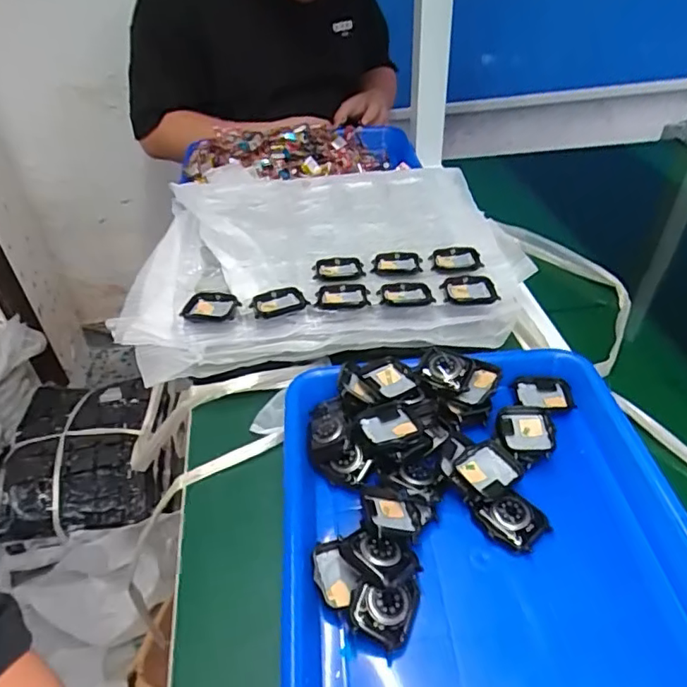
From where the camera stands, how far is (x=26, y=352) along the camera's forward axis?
1.26 metres

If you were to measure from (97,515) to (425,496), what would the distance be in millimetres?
854

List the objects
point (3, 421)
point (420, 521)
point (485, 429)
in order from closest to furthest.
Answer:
point (420, 521) → point (485, 429) → point (3, 421)

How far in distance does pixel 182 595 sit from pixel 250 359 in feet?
0.65

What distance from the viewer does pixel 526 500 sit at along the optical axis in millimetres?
378

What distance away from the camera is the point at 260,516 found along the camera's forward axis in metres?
0.40

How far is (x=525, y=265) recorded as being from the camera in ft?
1.68

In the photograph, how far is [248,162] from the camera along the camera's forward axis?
0.73 meters

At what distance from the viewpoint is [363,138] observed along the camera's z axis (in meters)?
0.81

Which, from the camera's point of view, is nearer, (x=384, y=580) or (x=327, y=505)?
(x=384, y=580)

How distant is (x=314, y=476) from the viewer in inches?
15.96

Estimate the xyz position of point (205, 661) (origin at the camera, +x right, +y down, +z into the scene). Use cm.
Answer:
(-8.0, 18.5, 32.6)

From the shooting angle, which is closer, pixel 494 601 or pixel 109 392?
pixel 494 601

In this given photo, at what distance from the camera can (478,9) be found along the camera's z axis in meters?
1.02

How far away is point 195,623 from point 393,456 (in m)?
0.16

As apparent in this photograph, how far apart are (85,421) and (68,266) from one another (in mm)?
545

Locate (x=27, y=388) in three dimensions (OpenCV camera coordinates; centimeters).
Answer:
(-69.9, 9.9, 123.8)

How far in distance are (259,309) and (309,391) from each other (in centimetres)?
8.6

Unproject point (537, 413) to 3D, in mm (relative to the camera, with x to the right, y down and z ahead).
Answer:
(146, 53, 420)

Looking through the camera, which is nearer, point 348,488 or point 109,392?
point 348,488

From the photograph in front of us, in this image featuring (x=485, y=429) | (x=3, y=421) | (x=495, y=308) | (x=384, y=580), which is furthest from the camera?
(x=3, y=421)

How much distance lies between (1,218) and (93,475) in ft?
2.06

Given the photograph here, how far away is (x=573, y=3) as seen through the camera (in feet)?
3.94
